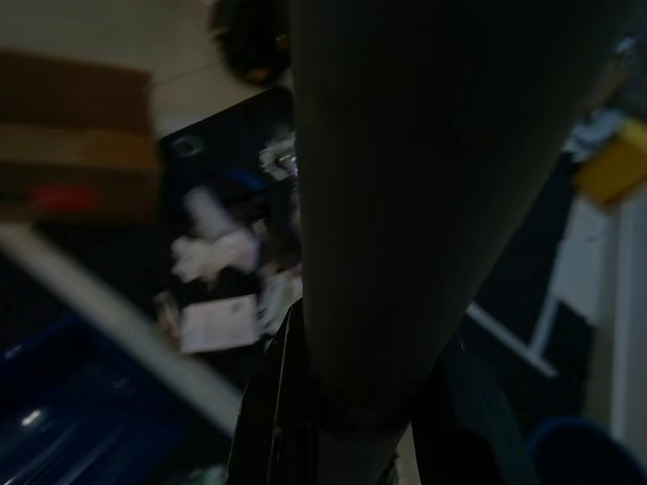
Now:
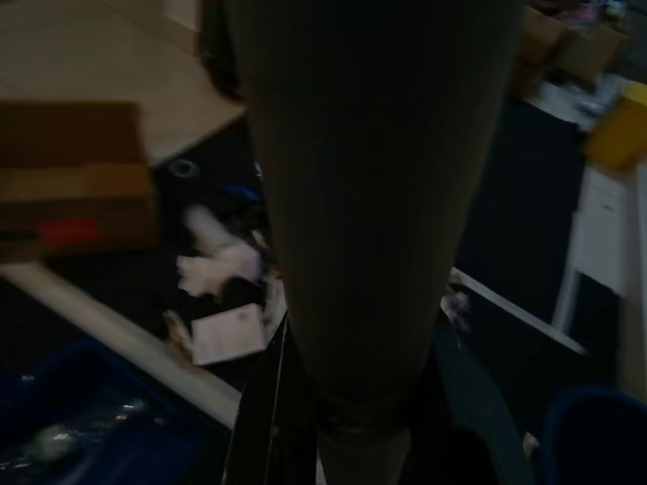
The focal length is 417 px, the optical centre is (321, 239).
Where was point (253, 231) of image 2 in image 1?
[257, 222]
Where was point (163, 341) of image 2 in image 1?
[152, 323]
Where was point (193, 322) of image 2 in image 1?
[185, 308]
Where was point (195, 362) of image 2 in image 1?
[182, 350]
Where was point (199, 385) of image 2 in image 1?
[185, 373]
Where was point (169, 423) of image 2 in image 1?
[151, 409]
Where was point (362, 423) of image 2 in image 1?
on the gripper
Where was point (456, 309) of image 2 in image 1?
hidden
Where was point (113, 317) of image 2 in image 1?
[102, 294]
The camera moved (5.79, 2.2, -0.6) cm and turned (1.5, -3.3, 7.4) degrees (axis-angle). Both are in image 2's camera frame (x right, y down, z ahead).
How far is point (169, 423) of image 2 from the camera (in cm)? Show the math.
In image 1: (151, 409)
Lens distortion: small
Corrected for the turn = (151, 409) rotated by (-1.5, 3.3, -7.4) degrees = (200, 437)
Shift in x = 200 − 169 = 31 px
Pixels from centre = 200 − 321 = -121 px
Depth = (focal length × move right − pixels from centre × move ahead) / shift = (417 × 5.79 − (-121) × (-0.6)) / 31 = (2414.43 − 72.6) / 31 = 2341.83 / 31 = 75.5 cm
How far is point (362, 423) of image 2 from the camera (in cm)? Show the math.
In image 1: it moves with the camera, so can't triangulate
Depth by eye ≈ 7.5 cm
